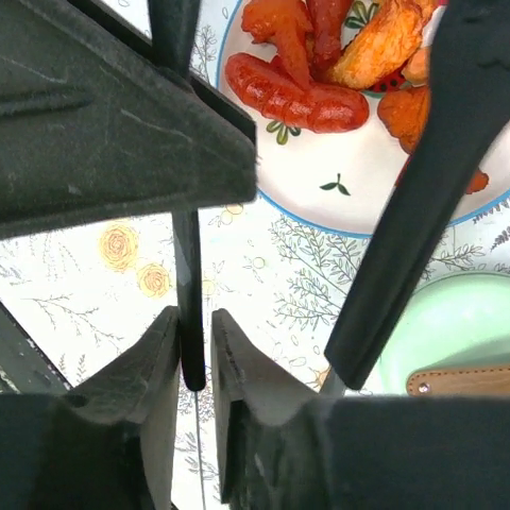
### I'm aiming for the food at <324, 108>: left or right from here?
Right

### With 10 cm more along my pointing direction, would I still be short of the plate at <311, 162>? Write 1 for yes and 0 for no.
1

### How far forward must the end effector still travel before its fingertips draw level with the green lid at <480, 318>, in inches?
Around 2 in

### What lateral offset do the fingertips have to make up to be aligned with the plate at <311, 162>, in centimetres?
7 cm to the right

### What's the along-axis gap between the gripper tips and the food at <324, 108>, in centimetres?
Around 16 cm

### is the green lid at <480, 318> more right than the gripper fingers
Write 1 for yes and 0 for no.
1

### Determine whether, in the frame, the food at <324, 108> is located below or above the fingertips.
Above

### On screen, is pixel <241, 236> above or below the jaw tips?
Above

